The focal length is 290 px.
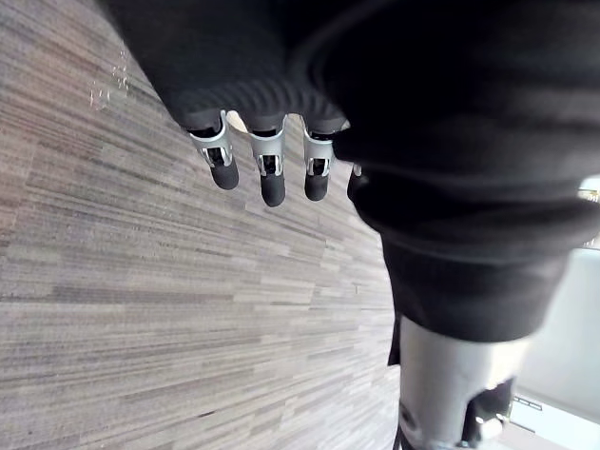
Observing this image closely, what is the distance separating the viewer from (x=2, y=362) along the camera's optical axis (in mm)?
482

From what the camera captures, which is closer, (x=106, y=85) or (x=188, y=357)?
(x=106, y=85)

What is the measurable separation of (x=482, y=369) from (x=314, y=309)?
112.9 centimetres

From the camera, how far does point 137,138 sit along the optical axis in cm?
58.5

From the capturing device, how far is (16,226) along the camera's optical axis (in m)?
0.474

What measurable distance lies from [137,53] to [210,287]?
761 mm

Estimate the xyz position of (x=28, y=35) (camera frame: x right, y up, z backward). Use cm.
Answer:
(-40.9, 28.5, -44.7)

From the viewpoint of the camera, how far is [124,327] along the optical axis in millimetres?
623

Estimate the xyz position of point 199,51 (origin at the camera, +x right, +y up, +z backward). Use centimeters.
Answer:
(-2.1, 3.7, -6.4)

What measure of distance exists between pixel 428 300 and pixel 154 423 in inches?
35.13

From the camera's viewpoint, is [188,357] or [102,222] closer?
[102,222]

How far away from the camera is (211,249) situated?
0.753 m

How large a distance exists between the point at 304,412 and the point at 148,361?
2.786ft

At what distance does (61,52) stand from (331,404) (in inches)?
63.60

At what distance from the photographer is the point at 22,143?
1.528ft

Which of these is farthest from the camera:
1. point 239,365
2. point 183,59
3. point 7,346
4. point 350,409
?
point 350,409

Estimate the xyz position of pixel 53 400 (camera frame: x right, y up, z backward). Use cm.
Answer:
(-46.9, -33.3, -54.7)

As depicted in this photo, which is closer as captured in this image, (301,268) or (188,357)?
(188,357)

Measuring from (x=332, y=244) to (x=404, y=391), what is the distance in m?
1.056

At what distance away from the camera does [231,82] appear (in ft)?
0.236

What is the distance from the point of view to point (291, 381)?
1.130m

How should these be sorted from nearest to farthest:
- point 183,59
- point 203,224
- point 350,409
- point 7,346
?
1. point 183,59
2. point 7,346
3. point 203,224
4. point 350,409

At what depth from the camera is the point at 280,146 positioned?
0.511 ft
